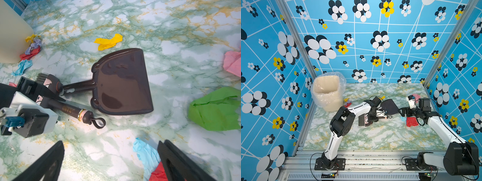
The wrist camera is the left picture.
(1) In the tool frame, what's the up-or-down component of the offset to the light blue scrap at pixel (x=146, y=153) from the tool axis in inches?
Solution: Down 3.8 in.
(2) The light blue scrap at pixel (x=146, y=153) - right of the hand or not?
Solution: Yep.
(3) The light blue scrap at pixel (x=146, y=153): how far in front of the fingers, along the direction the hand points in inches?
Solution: Approx. 2.1 in.
